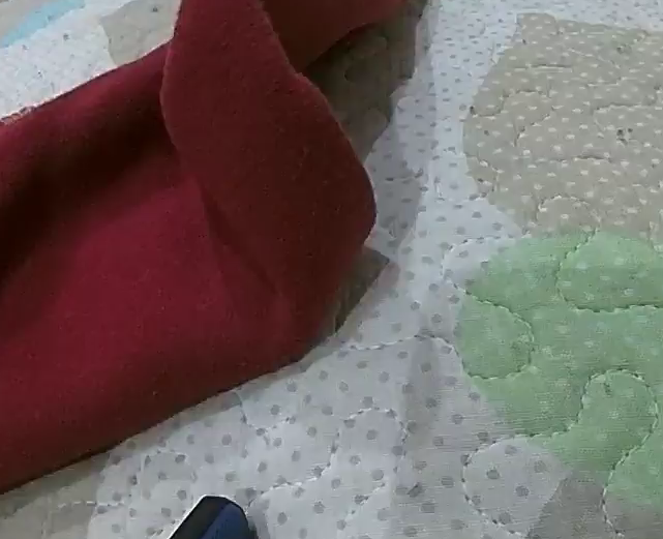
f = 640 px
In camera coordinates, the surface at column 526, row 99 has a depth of seventeen centimetres.
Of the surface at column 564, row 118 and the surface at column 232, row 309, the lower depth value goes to the surface at column 232, row 309.
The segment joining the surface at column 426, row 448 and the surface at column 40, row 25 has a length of thirty-four centimetres.
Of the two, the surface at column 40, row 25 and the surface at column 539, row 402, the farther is the surface at column 40, row 25.
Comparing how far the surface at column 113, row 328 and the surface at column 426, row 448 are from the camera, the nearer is the surface at column 426, row 448.
